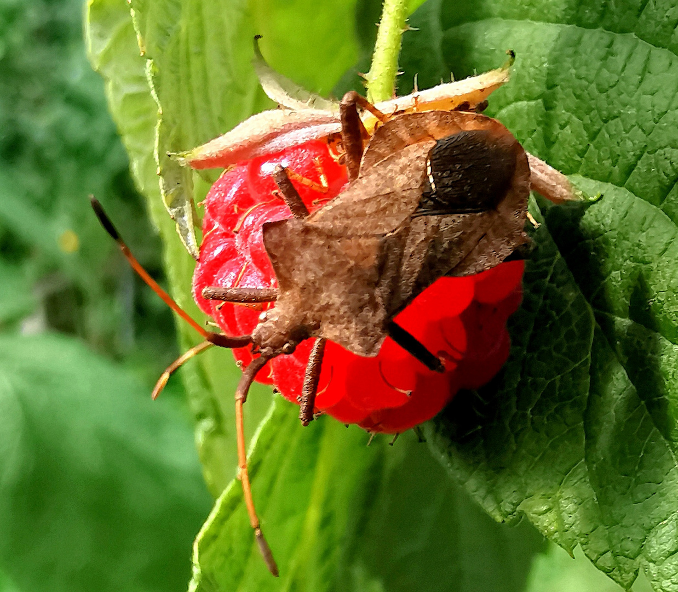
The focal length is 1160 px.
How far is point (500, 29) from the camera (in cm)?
5.8
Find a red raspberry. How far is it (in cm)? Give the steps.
Position in the image: (350, 375)
Edges: (207, 214), (478, 386)
Apparent size = sqrt((478 - 207)**2 + (386 - 214)**2) = 321 px
Actual size ~ 1.4 cm
Distance from the camera = focal length * actual size / apparent size = 1160 * 1.4 / 321 = 5.1 cm
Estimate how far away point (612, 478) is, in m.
0.054
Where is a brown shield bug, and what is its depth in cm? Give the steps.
Position in the image: (380, 242)
Edges: (156, 391), (506, 130)
Apparent size = sqrt((506 - 156)**2 + (391 - 130)**2) = 437 px
Actual size ~ 1.9 cm
Distance from the camera = focal length * actual size / apparent size = 1160 * 1.9 / 437 = 5.0 cm
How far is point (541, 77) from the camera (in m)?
0.056
